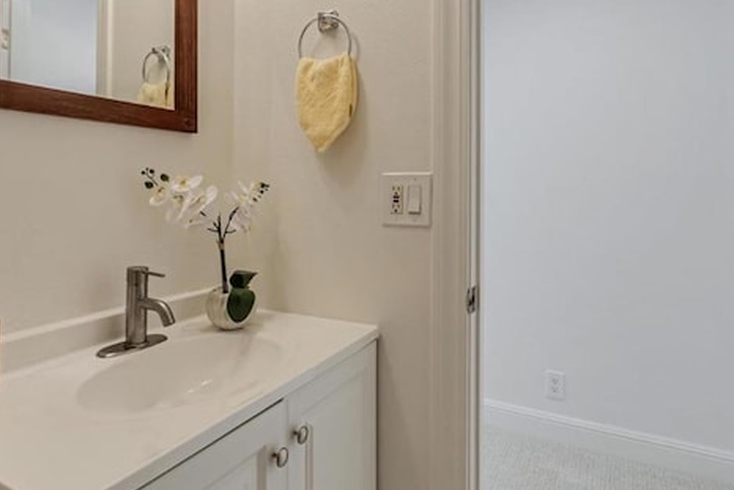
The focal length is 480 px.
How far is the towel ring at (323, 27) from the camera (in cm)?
127.9
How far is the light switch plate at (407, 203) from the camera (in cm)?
119.1
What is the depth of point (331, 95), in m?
1.256
